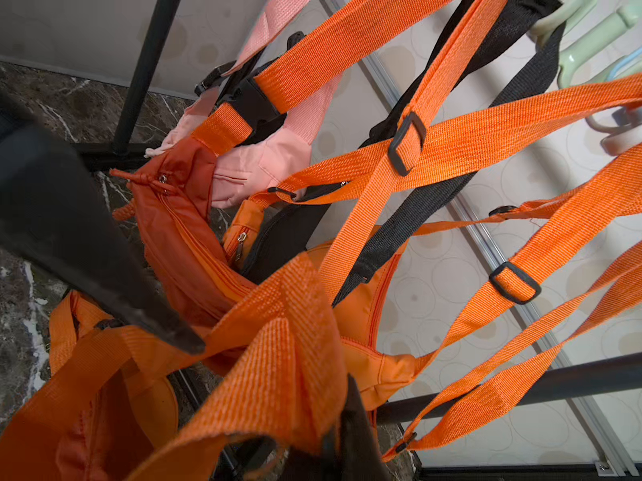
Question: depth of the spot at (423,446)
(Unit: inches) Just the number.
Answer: 10.2

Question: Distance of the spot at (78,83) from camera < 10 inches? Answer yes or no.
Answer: No

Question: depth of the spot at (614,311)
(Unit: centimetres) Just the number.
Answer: 20.0

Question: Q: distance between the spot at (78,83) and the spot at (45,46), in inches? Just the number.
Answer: 3.1

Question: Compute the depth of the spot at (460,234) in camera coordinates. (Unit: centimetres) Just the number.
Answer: 58.7

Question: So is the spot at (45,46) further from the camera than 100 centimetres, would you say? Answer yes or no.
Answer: No

